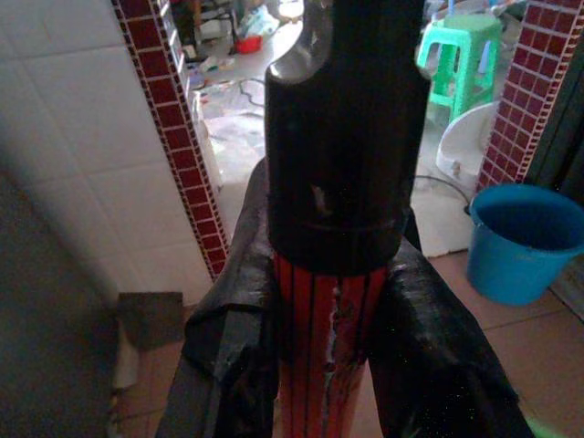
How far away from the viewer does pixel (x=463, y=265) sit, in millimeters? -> 1119 mm
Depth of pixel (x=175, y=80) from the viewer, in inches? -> 26 in
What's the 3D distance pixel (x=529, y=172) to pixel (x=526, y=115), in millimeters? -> 166 mm
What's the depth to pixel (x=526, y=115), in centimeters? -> 98 cm
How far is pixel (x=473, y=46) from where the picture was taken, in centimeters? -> 153 cm
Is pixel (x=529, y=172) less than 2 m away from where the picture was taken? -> Yes
